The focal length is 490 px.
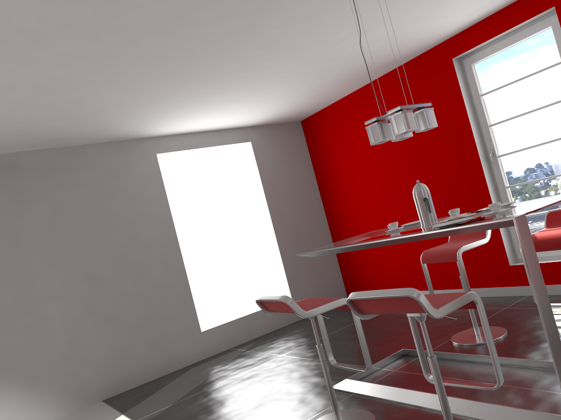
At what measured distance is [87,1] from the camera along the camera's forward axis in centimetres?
251

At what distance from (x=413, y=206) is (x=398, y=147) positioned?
696 millimetres

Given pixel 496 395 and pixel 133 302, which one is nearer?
pixel 496 395

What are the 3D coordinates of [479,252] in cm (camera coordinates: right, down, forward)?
(202, 43, 495)

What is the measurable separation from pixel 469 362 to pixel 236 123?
152 inches

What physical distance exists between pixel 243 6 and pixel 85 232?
3.07 m

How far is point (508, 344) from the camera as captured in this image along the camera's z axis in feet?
11.3

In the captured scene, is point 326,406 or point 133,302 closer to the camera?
point 326,406

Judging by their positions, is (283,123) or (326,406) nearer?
(326,406)

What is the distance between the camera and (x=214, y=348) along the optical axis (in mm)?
5562

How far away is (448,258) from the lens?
3.65 meters

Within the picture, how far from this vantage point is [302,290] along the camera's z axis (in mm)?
6359

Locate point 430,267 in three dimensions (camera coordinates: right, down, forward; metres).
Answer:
(1.69, 0.65, 5.49)

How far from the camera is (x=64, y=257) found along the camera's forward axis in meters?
4.87

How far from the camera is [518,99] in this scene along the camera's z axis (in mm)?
4464

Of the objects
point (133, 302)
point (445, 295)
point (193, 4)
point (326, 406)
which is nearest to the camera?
point (445, 295)

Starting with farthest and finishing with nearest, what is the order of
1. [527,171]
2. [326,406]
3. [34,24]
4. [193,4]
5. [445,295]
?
[527,171] > [326,406] > [193,4] > [34,24] > [445,295]

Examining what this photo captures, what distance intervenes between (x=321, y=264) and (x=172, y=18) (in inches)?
170

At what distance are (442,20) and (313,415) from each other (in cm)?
338

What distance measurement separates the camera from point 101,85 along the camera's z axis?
3662 millimetres

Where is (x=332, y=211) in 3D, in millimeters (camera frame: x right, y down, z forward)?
(711, 19, 6669)

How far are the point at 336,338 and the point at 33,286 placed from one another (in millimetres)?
2996

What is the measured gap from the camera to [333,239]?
6760 millimetres
